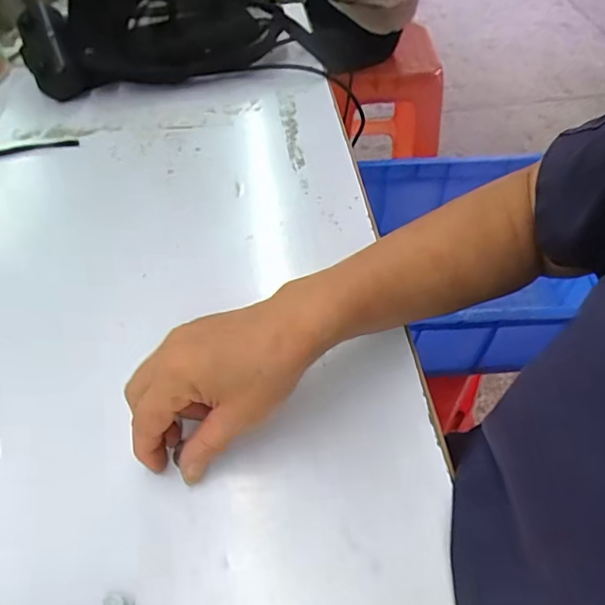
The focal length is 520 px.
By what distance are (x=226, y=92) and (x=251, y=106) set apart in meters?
0.038

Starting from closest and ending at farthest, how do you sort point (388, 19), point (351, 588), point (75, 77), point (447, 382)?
1. point (351, 588)
2. point (75, 77)
3. point (447, 382)
4. point (388, 19)

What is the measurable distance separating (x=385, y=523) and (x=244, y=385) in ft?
0.386

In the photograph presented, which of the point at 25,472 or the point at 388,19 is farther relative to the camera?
the point at 388,19

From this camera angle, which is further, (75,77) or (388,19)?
(388,19)

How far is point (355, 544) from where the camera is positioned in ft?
0.970

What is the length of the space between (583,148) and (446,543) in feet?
0.783

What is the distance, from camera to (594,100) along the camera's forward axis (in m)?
2.112

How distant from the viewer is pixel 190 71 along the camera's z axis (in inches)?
23.80

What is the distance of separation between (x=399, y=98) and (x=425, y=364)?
80.2 cm

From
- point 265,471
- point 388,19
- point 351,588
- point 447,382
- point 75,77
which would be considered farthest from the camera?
point 388,19

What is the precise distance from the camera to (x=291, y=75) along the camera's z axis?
592mm

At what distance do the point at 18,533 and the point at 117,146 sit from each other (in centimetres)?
37.2

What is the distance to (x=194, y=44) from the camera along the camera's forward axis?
61.1cm

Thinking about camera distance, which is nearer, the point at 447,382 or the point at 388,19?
the point at 447,382

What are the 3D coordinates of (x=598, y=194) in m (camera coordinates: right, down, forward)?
(0.158, -0.058, 0.276)

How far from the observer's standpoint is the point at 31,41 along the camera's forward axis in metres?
0.554

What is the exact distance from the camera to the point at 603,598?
183mm

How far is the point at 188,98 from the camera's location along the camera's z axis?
1.919 feet

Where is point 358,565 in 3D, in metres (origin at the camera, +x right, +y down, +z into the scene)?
(0.031, 0.148, 0.288)

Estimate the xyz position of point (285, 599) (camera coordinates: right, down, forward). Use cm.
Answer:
(-0.9, 16.1, 27.9)

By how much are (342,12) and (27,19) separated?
0.671 metres

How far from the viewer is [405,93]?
1.233m
